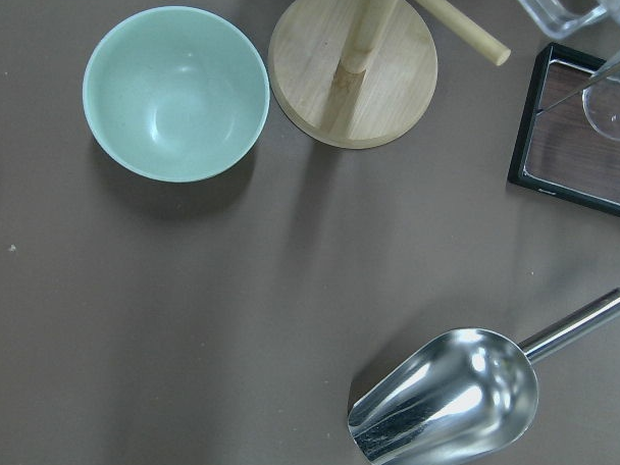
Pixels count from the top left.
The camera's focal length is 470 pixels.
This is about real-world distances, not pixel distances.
A straight line from the spot at 515,351 to the spot at 515,200 would be 0.135 meters long.
The spot at 515,351 has a depth from the camera of 0.366 meters.
Measured in 3D, the distance from the spot at 100,12 to the spot at 56,138 is 0.116 meters.
Measured from the camera, the spot at 448,280 is 0.407 meters away.
The depth of the spot at 100,12 is 0.403 meters.
Measured from the camera, the spot at 52,76 is 0.393 meters away.
Straight-line distance, the spot at 448,280 to the spot at 373,170: 0.115 meters.
From the lens, the spot at 56,138 is about 0.388 meters away.
